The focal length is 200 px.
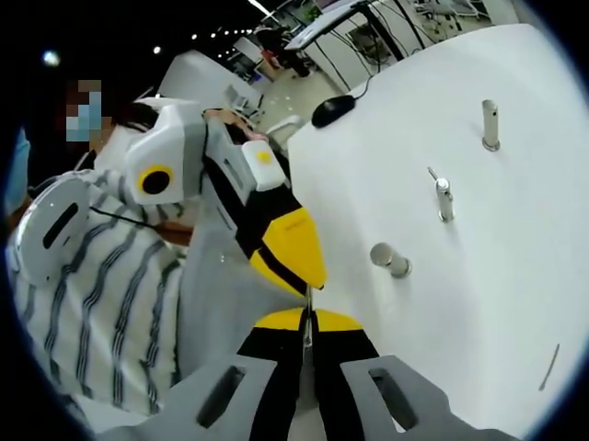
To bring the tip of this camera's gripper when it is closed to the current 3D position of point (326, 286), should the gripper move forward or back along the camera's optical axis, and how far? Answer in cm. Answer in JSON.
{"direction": "forward", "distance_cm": 12.0}

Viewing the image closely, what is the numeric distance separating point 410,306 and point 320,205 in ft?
0.66

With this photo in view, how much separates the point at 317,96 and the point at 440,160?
8.678 ft

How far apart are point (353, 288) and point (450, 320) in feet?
0.39

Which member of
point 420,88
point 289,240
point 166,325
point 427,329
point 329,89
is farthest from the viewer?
point 329,89

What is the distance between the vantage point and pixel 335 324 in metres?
0.09

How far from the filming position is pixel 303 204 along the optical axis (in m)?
0.34

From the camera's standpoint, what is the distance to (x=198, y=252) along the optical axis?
24.3 cm

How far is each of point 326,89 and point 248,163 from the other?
9.072ft

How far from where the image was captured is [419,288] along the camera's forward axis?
0.17m

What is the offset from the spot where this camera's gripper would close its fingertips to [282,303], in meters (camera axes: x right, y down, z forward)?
(-0.035, 0.057, 0.152)

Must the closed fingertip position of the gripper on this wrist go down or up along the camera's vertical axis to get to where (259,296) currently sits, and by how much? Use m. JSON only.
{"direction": "down", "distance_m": 0.043}

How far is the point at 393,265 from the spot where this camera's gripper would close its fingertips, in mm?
81

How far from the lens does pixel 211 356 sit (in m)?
0.19

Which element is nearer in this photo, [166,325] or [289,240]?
[289,240]

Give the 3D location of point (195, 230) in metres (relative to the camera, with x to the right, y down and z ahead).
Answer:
(-0.155, 0.007, 0.250)

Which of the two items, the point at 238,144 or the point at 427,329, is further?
the point at 427,329

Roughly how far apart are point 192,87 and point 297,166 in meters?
3.73

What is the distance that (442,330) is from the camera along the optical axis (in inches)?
5.17

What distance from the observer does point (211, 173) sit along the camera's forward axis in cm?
14.0

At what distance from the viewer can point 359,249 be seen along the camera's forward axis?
0.23 m

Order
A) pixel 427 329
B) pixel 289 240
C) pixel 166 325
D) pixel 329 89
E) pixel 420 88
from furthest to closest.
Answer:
pixel 329 89 → pixel 420 88 → pixel 166 325 → pixel 427 329 → pixel 289 240

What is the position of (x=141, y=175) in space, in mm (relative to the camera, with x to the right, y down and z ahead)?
(-107, -32, 93)

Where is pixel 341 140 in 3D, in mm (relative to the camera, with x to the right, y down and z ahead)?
(70, -157, 333)

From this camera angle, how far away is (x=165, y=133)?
0.292 feet

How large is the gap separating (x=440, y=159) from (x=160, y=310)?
1.322 feet
